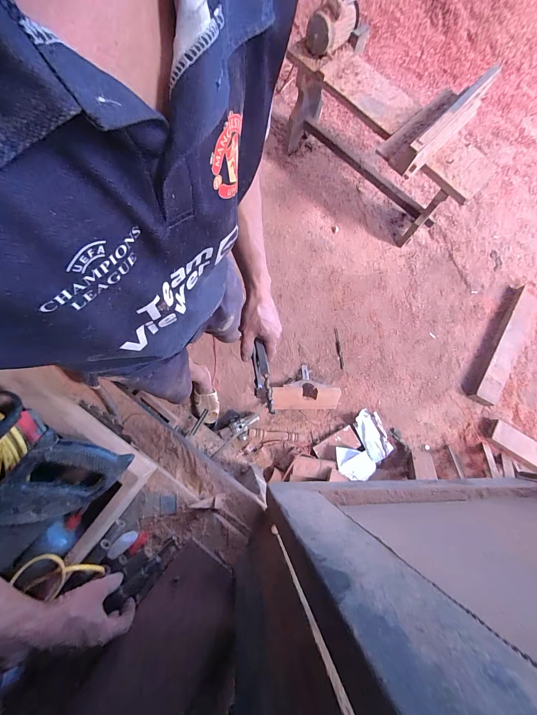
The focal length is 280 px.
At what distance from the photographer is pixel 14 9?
0.334 ft

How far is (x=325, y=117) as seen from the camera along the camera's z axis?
1673 mm

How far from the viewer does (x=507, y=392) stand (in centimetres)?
137.3

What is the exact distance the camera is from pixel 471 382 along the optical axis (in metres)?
1.363

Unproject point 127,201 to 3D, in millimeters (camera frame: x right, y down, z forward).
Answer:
(-94, -103, 189)

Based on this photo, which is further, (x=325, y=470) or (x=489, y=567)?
(x=325, y=470)

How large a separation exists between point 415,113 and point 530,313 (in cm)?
108.6

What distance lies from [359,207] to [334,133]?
1.621ft

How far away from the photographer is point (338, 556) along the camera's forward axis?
24.8cm

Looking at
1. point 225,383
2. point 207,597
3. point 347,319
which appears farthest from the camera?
point 347,319

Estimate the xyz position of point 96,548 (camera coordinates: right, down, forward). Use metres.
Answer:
(-0.272, 0.302, 0.444)

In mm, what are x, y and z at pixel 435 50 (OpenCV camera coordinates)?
(1073, -1974, 1846)

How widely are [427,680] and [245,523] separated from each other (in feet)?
1.448

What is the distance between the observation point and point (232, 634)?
43.3 cm

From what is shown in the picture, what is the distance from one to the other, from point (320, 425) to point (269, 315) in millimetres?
914

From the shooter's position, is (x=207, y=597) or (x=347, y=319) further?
(x=347, y=319)

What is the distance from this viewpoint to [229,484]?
0.550m

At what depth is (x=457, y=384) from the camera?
137.0 centimetres

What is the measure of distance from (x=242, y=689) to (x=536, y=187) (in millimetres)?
2536

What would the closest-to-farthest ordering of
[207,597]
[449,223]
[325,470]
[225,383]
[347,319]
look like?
[207,597] → [325,470] → [225,383] → [347,319] → [449,223]

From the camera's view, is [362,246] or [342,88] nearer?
[342,88]

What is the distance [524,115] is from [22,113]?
2852mm

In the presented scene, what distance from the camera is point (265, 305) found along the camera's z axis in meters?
0.520
